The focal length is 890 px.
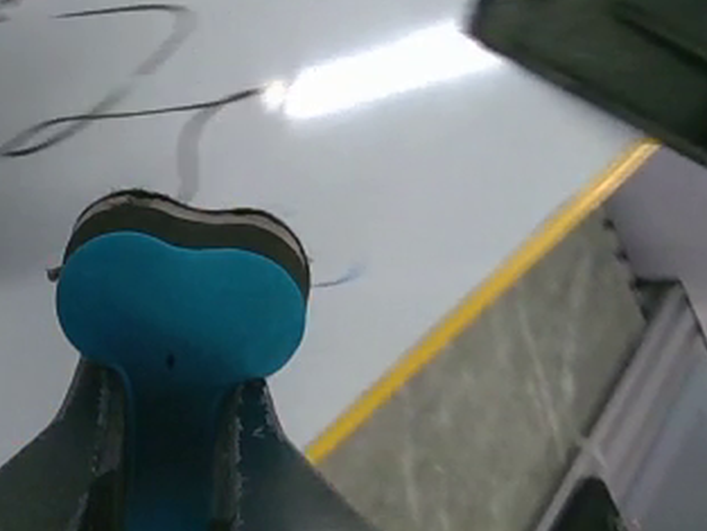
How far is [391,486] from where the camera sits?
49.2cm

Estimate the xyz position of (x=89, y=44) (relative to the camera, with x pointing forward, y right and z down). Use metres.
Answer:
(0.217, -0.067, -0.056)

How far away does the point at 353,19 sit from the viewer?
0.230 m

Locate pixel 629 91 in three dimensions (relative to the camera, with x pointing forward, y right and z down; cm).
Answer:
(24.6, 7.2, -4.6)

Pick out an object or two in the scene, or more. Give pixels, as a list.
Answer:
- small bow-tie-shaped eraser block (179, 315)

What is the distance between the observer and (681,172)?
67.5 cm

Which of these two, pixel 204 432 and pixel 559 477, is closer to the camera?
pixel 204 432

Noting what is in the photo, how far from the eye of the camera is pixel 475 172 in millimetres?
253

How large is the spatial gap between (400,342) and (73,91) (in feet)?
0.388

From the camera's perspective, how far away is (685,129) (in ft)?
0.824

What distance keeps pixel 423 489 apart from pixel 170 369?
0.406 meters

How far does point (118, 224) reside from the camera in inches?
4.83

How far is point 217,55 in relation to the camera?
22.6 cm

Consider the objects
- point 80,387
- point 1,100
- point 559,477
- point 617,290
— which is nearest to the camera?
point 80,387

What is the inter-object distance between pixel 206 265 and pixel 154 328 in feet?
0.039

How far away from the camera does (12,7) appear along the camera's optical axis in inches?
8.24

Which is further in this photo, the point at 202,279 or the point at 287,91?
the point at 287,91

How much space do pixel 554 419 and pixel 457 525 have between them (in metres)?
0.117
